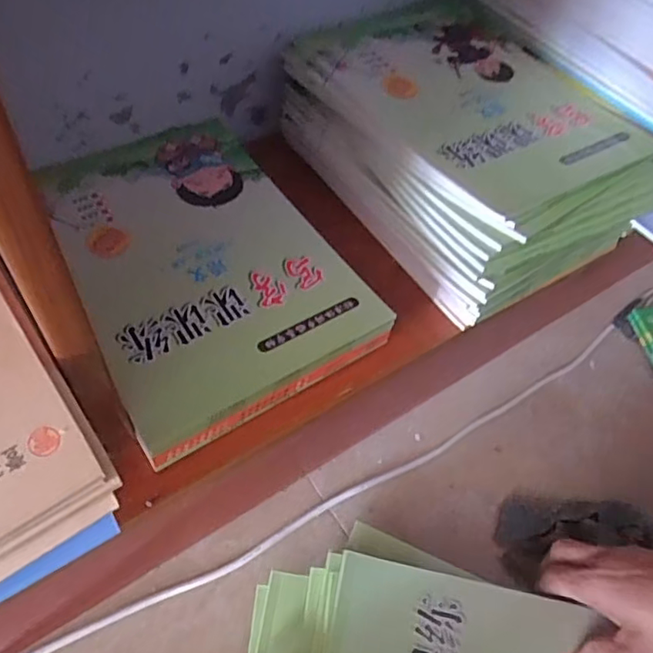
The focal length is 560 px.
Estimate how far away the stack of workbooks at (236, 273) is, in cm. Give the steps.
Endpoints: (128, 142), (275, 405)
Real size ≈ 22.2 cm
Apparent size = √((275 - 128)² + (405 - 142)²) = 301 px
Depth = focal length · real size / apparent size = 560 · 22.2 / 301 = 41.3 cm
